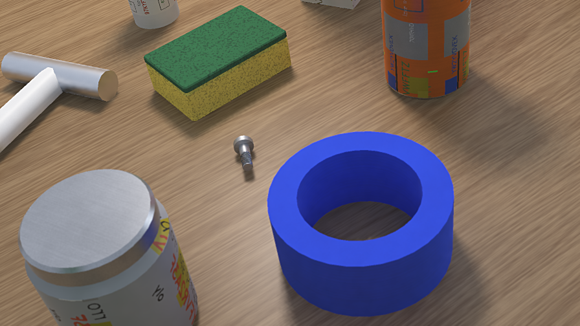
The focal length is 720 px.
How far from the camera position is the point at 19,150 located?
0.590 meters

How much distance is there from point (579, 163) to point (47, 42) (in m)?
0.499

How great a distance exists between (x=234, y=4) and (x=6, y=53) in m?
0.227

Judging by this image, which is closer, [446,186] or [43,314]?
[446,186]

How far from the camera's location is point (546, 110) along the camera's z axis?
0.538m

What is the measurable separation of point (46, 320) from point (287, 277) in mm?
156

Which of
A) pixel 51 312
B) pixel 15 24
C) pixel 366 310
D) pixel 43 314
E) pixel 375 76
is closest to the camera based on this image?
pixel 51 312

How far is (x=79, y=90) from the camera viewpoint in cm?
61.5

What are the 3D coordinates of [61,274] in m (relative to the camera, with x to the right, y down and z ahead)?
(-0.114, 0.056, 0.361)

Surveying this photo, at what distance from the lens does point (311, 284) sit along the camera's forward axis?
425mm

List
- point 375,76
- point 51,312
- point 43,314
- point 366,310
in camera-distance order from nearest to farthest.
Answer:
point 51,312
point 366,310
point 43,314
point 375,76

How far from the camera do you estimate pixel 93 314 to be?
1.241 ft

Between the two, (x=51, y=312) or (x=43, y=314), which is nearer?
(x=51, y=312)

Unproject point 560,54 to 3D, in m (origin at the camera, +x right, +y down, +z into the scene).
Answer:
(0.219, -0.088, 0.584)

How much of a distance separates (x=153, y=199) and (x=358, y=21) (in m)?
0.337

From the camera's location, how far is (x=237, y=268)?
469mm

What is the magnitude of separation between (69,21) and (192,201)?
0.312 m

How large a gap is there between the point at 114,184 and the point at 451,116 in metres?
0.269

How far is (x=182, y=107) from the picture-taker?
0.585 meters

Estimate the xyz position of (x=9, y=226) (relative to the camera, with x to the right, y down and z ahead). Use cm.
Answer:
(-20.5, 4.6, 52.7)

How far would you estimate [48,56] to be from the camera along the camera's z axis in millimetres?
688

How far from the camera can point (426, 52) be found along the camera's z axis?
0.531 meters

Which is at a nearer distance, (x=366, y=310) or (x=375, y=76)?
(x=366, y=310)
